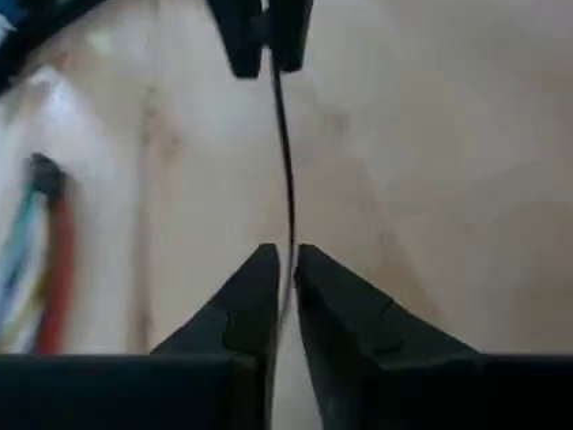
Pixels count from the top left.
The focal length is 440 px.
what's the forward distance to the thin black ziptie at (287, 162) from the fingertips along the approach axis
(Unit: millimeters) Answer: 74
